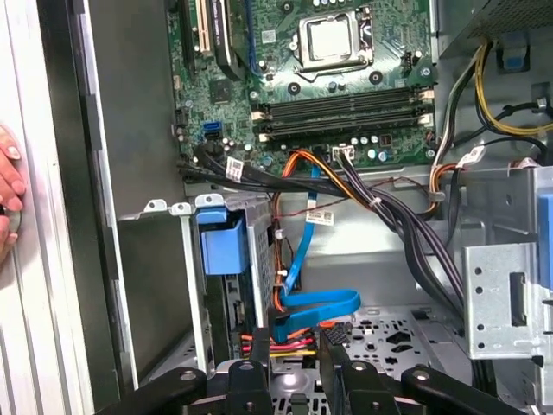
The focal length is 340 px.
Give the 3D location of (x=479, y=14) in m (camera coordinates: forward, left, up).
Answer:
(0.232, -0.140, 0.136)

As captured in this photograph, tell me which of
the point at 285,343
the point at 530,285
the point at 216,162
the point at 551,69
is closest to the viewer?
the point at 530,285

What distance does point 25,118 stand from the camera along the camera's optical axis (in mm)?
395

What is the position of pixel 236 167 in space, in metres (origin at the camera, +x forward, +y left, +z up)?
(0.267, 0.030, 0.035)

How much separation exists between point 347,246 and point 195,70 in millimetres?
233

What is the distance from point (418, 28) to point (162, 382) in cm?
33.8

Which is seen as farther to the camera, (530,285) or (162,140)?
(162,140)

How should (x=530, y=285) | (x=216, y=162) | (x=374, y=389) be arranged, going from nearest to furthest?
(x=374, y=389) < (x=530, y=285) < (x=216, y=162)

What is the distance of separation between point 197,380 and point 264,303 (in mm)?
121

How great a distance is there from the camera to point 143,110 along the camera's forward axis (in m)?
0.277

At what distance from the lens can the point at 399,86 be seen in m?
0.311

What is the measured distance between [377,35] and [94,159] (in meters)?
0.263

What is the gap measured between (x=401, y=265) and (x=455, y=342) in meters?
0.085

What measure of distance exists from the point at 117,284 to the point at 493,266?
0.689 feet

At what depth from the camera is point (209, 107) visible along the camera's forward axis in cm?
34.0

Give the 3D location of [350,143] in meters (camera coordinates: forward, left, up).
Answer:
(0.316, -0.069, 0.063)

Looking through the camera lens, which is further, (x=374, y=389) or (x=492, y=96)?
(x=492, y=96)

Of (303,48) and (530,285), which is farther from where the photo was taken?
(303,48)

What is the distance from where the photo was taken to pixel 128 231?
9.42 inches

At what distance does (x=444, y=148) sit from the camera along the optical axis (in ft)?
0.986

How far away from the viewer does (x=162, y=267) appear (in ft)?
0.972

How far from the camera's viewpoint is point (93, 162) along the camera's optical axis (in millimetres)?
197

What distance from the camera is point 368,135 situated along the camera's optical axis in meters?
0.315
